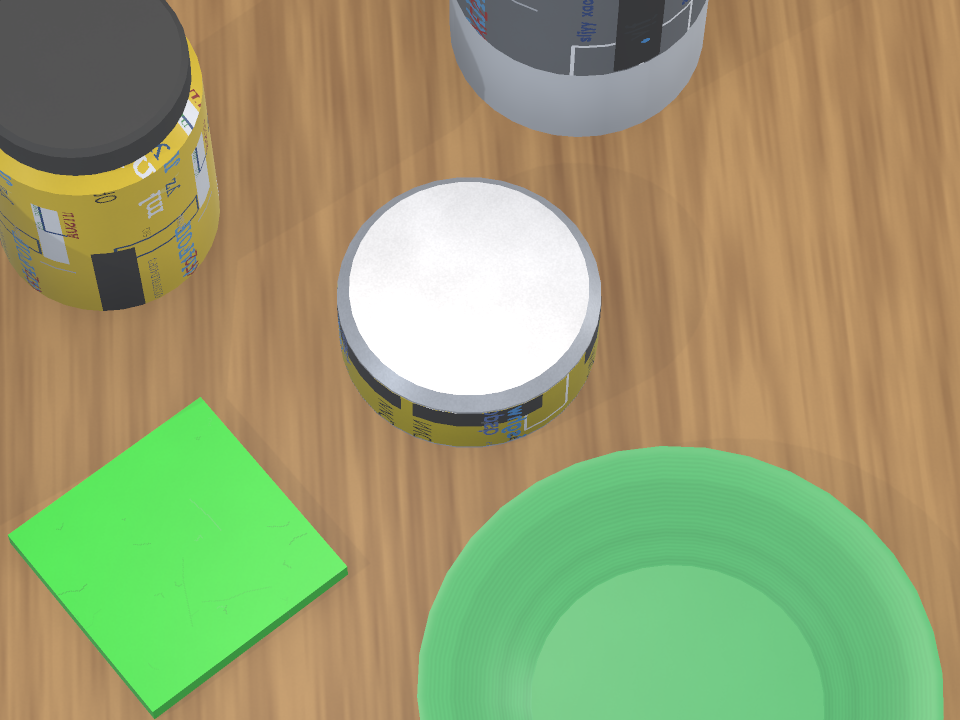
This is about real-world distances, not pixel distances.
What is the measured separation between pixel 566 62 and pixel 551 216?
52 mm

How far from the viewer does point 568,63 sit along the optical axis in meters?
1.038

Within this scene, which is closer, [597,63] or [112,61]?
[112,61]

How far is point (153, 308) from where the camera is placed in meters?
1.051

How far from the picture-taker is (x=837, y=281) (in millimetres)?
1056

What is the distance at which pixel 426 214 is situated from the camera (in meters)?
1.027

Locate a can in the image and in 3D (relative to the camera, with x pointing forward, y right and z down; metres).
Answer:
(469, 312), at (1.011, -0.003, -0.015)

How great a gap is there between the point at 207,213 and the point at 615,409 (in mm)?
148

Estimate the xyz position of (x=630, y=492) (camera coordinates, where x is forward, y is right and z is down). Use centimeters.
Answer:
(100.7, 4.8, 4.2)

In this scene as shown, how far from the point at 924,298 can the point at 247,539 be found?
9.41 inches

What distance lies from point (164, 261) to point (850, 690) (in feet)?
0.849

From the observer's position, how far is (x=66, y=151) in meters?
0.958

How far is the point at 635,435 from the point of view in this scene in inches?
40.60

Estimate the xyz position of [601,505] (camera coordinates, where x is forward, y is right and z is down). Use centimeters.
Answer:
(100.6, 3.8, 4.6)

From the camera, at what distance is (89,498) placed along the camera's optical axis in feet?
3.324

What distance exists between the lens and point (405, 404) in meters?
1.007
